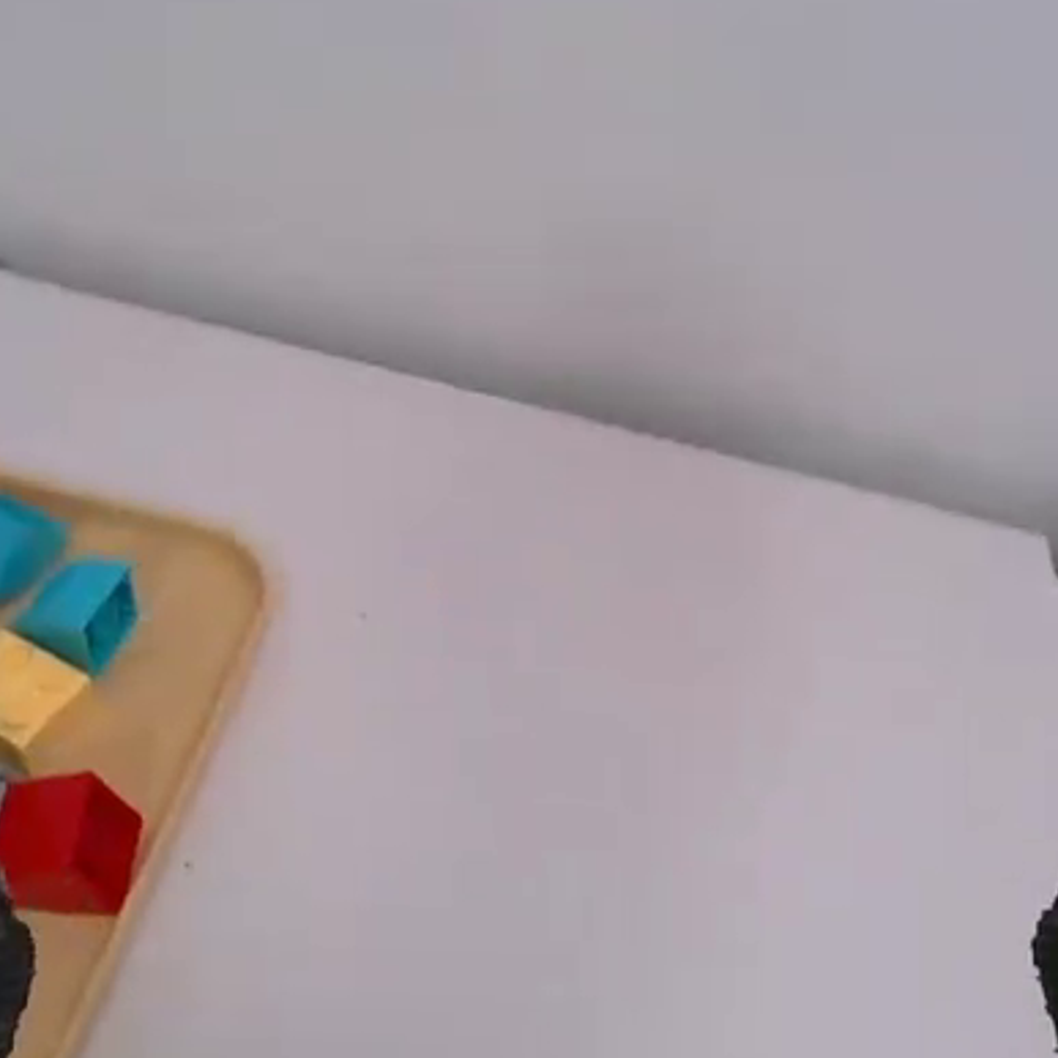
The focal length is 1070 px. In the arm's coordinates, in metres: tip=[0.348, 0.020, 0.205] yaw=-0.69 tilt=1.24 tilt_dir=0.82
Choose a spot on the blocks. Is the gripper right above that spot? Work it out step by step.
Blocks: pixel (66, 840)
Spot straight below the gripper: below the image
Error right in the image ≈ -0.099 m
Error up in the image ≈ 0.109 m
Image right, in the arm's axes = (cos(yaw), sin(yaw)) = (cos(-0.69), sin(-0.69)) = (0.771, -0.637)
Image up, in the arm's axes = (-sin(yaw), cos(yaw)) = (0.637, 0.771)
Move = error right × image right + error up × image up = -0.099 × (0.771, -0.637) + 0.109 × (0.637, 0.771) = (-0.007, 0.147) m
Target = tip + move = (0.348, 0.020) + (-0.007, 0.147) = (0.341, 0.167) m
Length of the move = √((-0.007)² + 0.147²) = 0.147 m
Lined up (within 0.02 m)? 0.147 ≥ 0.02, so no
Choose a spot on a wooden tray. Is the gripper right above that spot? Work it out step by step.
Wooden tray: pixel (209, 638)
Spot straight below the gripper: below the image
Error right in the image ≈ -0.079 m
Error up in the image ≈ 0.206 m
Image right, in the arm's axes = (cos(yaw), sin(yaw)) = (cos(-0.69), sin(-0.69)) = (0.771, -0.637)
Image up, in the arm's axes = (-sin(yaw), cos(yaw)) = (0.637, 0.771)
Move = error right × image right + error up × image up = -0.079 × (0.771, -0.637) + 0.206 × (0.637, 0.771) = (0.070, 0.209) m
Target = tip + move = (0.348, 0.020) + (0.070, 0.209) = (0.418, 0.229) m
Length of the move = √(0.070² + 0.209²) = 0.220 m
Lined up (within 0.02 m)? 0.220 ≥ 0.02, so no
